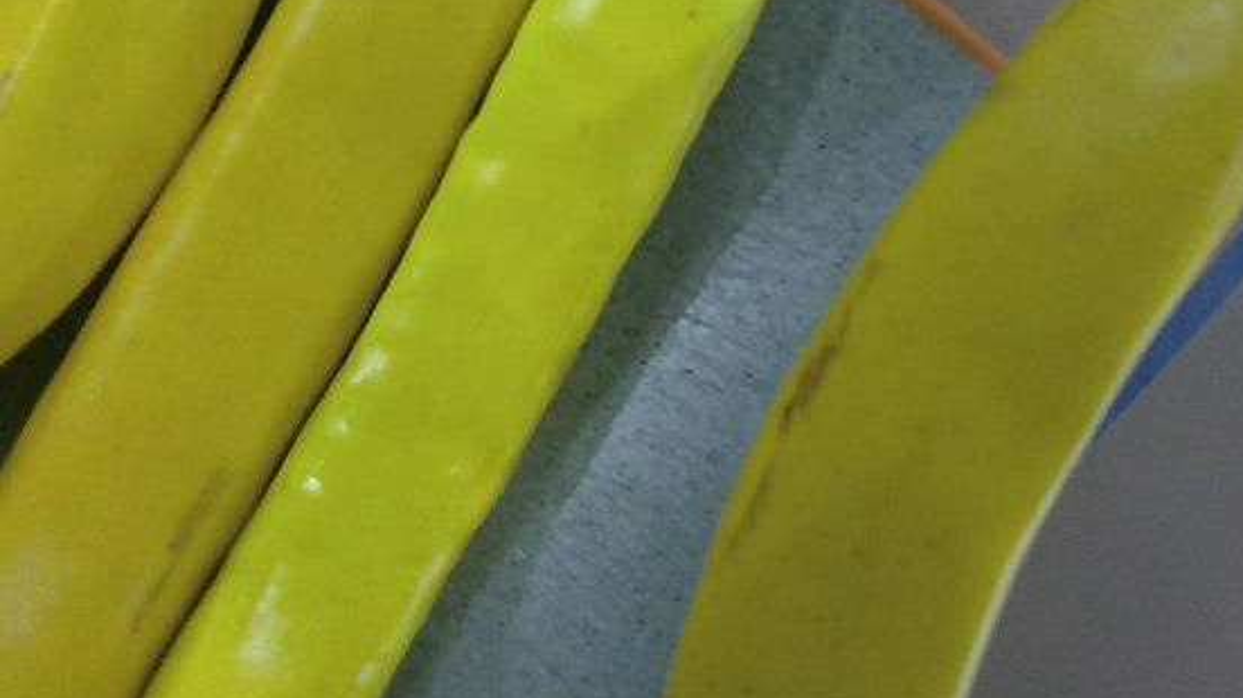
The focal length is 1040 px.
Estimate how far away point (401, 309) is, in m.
0.168
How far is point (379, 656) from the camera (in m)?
0.173
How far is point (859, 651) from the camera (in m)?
0.115
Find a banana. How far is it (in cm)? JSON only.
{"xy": [942, 401], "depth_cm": 11.5}
